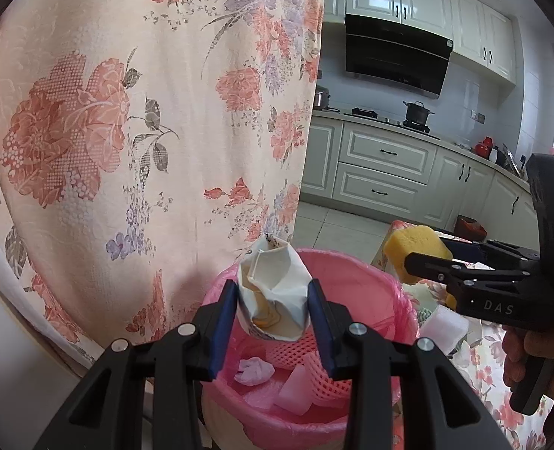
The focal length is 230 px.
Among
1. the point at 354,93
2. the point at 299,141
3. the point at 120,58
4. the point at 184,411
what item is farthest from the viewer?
the point at 354,93

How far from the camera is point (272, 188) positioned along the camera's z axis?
0.50 metres

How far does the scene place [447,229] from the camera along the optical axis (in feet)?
5.07

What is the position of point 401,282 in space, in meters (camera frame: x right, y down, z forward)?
(0.108, 0.049, 0.175)

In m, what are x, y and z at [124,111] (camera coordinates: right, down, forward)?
(-0.107, -0.081, 0.123)

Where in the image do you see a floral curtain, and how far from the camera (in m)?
[123, 132], 0.127 m

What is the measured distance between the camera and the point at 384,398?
0.04 m

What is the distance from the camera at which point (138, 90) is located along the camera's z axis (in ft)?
0.46

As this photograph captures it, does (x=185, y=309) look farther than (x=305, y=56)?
No

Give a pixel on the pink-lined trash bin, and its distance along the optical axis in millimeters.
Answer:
(379, 282), 269 millimeters

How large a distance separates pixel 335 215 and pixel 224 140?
1.64m

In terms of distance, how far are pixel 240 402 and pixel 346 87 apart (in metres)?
2.29

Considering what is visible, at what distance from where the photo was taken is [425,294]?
339 millimetres

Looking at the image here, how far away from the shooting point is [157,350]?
61 mm

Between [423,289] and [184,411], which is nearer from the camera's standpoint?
[184,411]

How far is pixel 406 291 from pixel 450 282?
0.26 meters

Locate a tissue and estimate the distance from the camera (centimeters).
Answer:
[253, 370], 31.1 centimeters

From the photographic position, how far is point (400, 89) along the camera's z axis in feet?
5.27

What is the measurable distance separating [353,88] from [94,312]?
7.499 ft

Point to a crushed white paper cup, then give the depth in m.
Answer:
(274, 289), 0.112 m

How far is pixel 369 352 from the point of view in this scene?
0.204ft
